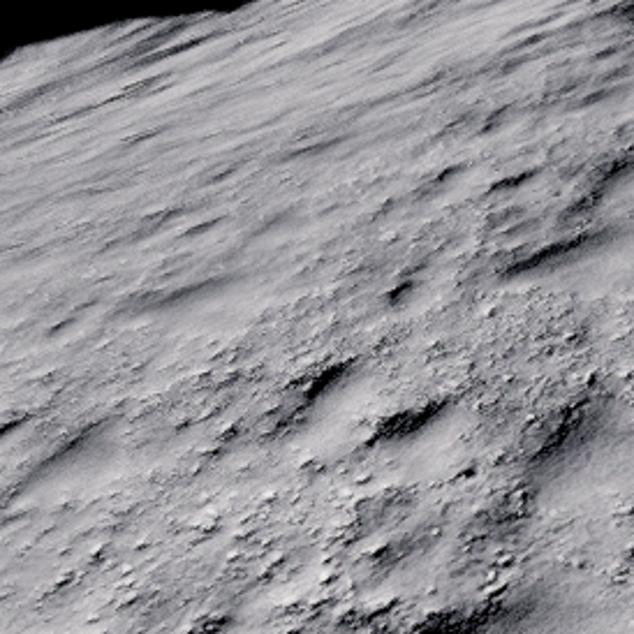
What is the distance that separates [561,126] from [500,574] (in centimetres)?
701

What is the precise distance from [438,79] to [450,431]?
924 cm

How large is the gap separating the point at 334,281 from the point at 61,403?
283cm

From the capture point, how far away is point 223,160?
1279 centimetres

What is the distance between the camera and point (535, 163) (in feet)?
28.2

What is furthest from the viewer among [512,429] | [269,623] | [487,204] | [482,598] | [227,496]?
[487,204]

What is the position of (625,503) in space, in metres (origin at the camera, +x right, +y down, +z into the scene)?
(1.75, 1.04, 3.87)

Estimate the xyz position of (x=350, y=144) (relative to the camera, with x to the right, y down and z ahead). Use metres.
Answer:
(0.59, -2.42, 11.37)

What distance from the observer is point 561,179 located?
26.2 feet

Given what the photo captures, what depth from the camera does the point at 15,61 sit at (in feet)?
114

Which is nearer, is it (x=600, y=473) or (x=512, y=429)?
(x=600, y=473)

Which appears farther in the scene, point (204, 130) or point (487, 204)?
point (204, 130)

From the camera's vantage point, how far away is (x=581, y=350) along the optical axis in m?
5.25

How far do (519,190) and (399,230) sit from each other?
1.36 metres

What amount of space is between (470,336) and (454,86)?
7.41 m

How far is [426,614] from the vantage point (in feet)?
12.0

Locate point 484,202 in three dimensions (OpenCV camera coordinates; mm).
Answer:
(1857, -1198, 8122)

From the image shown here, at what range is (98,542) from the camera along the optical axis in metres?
5.21

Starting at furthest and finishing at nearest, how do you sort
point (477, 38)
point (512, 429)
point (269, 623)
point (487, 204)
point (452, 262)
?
point (477, 38) → point (487, 204) → point (452, 262) → point (512, 429) → point (269, 623)

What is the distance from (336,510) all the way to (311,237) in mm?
4713

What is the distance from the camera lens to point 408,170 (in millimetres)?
9726

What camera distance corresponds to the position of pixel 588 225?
271 inches
